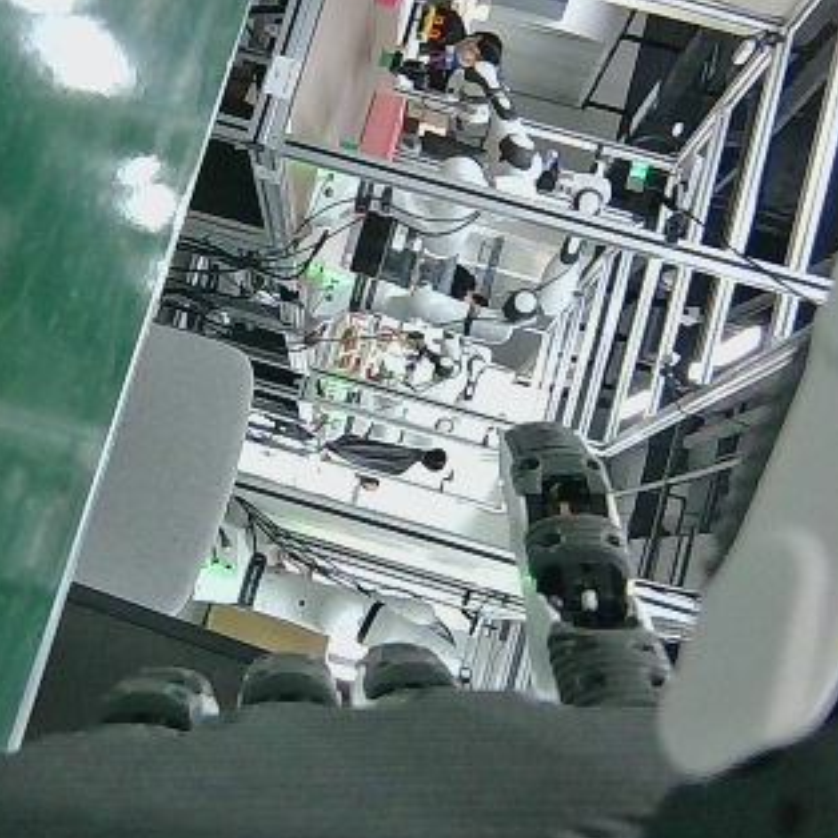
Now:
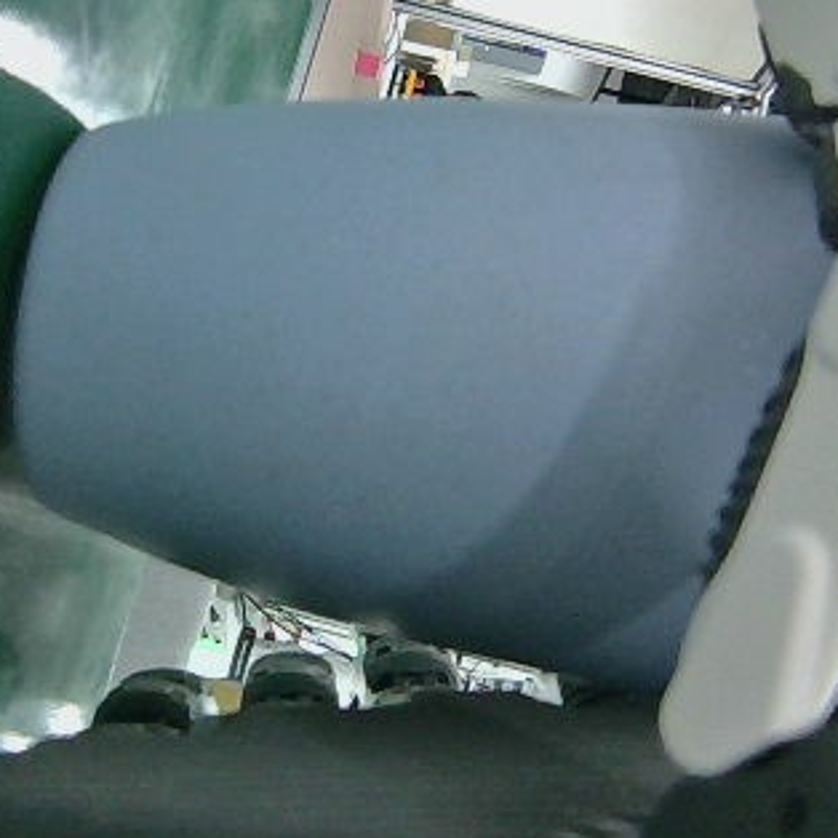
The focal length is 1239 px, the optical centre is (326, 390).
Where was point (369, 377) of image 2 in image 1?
moved
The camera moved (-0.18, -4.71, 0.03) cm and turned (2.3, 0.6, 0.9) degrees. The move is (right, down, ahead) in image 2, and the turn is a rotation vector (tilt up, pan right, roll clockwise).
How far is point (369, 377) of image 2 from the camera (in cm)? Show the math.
Match in image 1: it moved, so can't triangulate
Depth ≈ 13.5 cm
